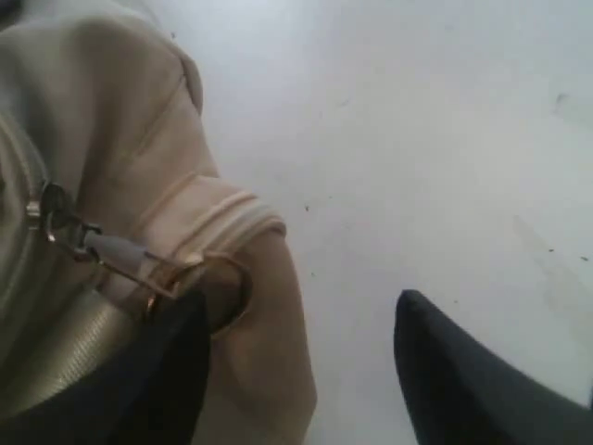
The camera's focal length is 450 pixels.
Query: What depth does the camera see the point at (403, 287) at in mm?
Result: around 229 millimeters
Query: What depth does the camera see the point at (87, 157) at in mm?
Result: around 122 millimeters
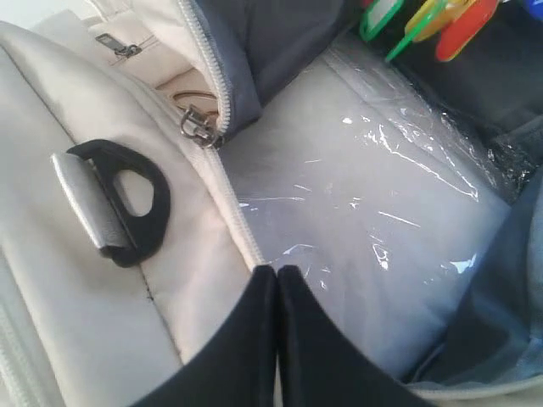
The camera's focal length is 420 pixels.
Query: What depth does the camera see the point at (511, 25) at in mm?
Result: around 298 millimeters
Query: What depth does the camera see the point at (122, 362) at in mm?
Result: around 132 millimeters
